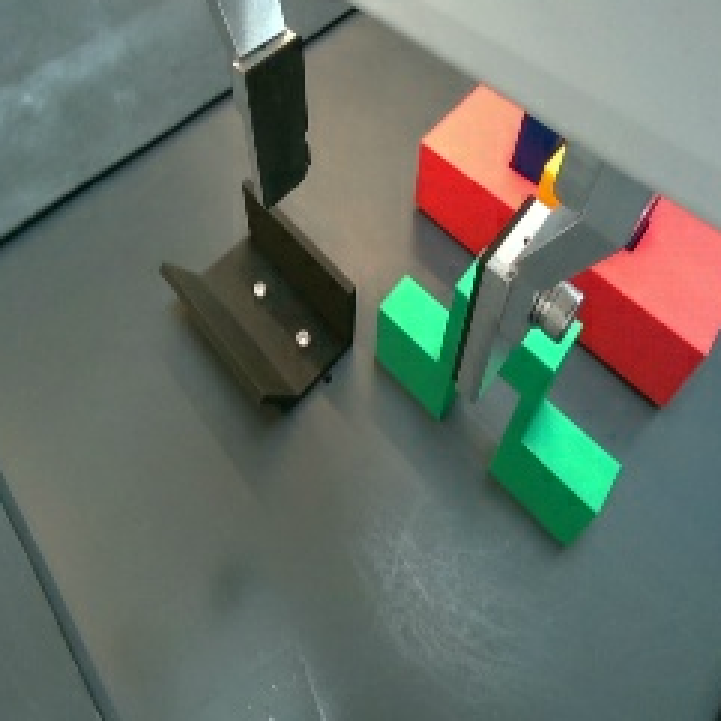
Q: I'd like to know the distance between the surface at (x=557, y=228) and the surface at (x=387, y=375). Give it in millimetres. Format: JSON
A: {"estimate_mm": 252}
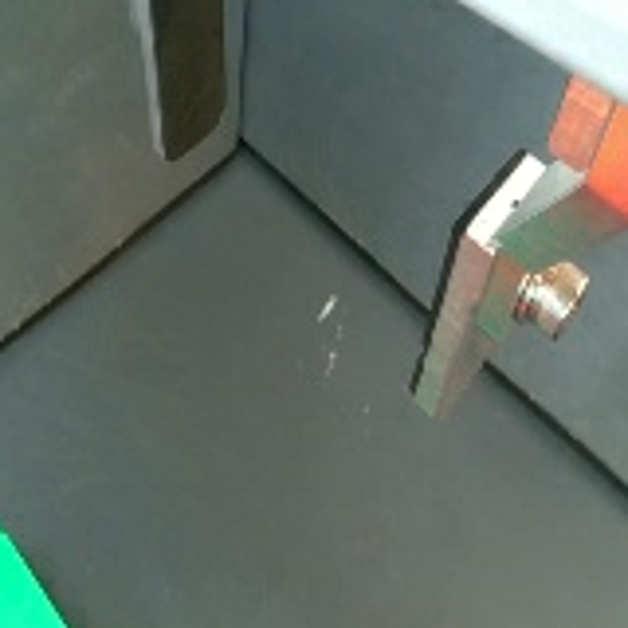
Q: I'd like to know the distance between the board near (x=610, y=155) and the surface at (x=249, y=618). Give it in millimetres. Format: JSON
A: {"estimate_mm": 237}
